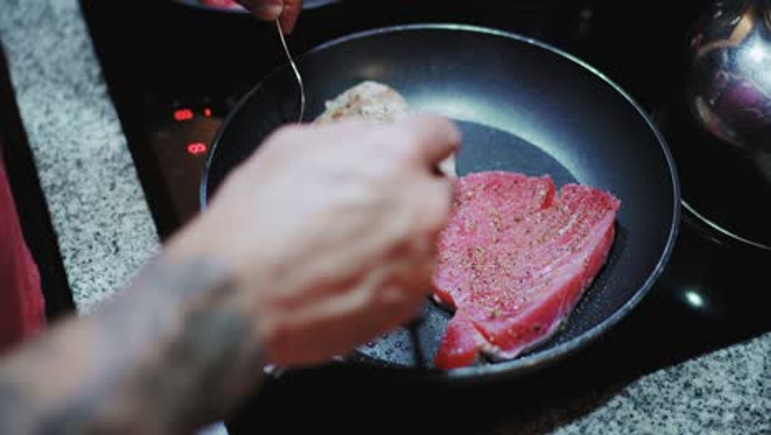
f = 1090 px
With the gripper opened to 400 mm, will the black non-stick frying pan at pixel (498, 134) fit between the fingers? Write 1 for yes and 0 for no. 1
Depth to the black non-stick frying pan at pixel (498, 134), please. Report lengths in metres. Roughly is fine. 0.63 m
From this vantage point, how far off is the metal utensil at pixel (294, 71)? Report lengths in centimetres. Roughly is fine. 62 cm
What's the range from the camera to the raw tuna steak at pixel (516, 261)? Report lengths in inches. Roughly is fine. 22 in
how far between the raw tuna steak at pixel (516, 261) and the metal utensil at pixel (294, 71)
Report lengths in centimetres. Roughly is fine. 17 cm
